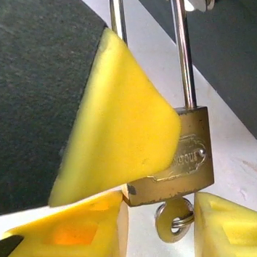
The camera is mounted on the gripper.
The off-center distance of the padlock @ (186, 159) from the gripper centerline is 0.3 inches to the right.
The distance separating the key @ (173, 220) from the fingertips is 0.2 inches.
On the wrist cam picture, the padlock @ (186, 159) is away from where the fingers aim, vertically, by 0.8 inches up.
